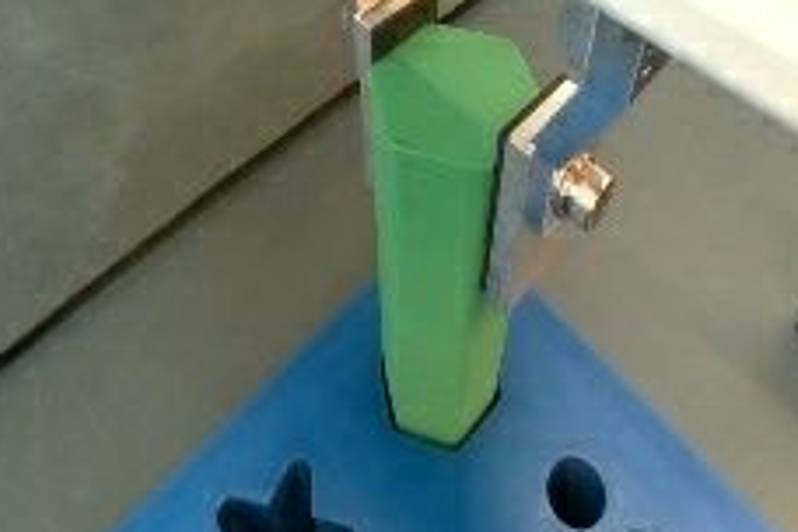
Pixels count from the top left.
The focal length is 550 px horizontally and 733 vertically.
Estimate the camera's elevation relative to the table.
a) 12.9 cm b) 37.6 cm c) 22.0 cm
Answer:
c
